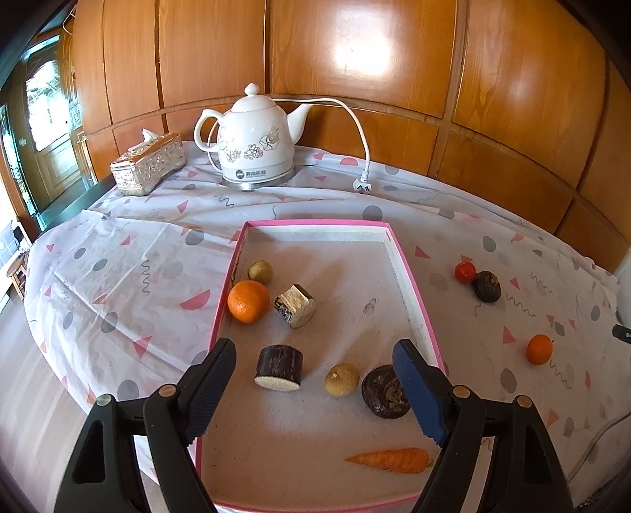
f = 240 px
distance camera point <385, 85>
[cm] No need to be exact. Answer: 35 centimetres.
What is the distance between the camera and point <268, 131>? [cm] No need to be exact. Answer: 35 centimetres.
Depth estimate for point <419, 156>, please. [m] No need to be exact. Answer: Point <419, 156> sits about 0.43 metres away.
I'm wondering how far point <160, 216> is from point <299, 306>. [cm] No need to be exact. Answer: approx 33 centimetres
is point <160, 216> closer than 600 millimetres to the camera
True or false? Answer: true
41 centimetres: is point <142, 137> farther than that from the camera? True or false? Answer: true
